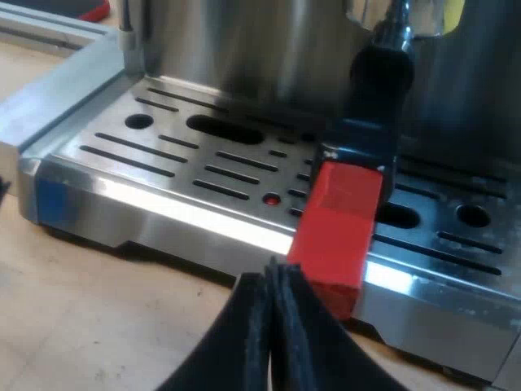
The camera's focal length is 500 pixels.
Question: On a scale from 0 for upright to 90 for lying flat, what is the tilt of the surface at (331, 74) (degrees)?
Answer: 3

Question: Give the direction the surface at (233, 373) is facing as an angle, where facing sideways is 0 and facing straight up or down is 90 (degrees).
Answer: 53

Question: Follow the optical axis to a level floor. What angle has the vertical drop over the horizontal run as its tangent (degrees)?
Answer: 42

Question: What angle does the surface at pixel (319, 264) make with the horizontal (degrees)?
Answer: 3

